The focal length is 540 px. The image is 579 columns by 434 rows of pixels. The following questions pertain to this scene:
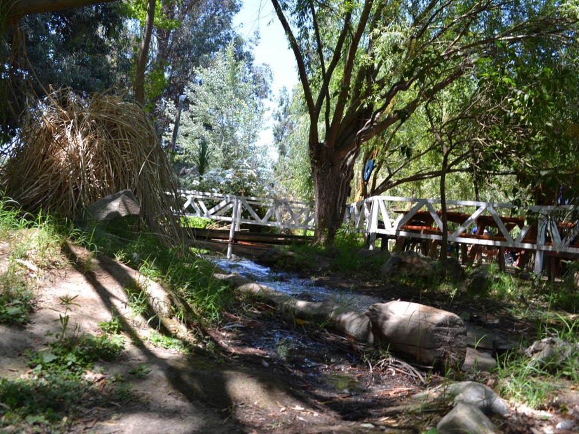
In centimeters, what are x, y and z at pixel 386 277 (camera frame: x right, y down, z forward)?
(135, 84, 757)

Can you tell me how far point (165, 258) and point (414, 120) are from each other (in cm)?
1148

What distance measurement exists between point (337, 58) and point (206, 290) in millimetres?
6247

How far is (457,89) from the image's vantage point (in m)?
11.5

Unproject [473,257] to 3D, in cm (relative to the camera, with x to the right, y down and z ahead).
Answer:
(358, 79, 1061)

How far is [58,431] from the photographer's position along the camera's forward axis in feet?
7.54

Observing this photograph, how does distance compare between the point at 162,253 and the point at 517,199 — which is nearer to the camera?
the point at 162,253

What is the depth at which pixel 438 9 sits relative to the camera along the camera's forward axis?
8.61m

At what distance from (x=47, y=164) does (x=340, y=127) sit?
20.1ft

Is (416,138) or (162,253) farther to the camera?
(416,138)

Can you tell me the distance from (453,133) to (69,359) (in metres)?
7.10

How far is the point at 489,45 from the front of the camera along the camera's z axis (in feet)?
26.4

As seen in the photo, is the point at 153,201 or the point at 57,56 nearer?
the point at 153,201

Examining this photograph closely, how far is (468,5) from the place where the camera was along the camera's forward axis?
1021cm

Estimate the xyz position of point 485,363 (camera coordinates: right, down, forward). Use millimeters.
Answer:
(1440, 1080, 4012)

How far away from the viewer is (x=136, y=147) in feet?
18.0

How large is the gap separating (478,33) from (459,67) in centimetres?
128

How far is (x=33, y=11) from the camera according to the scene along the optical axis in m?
4.76

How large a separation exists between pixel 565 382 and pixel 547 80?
13.6 feet

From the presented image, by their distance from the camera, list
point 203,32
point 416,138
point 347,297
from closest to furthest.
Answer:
point 347,297
point 416,138
point 203,32

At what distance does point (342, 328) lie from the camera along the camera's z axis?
4.65 metres

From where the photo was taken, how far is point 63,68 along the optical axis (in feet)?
52.7

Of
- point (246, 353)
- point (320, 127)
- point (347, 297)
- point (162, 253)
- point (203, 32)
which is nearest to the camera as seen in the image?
point (246, 353)
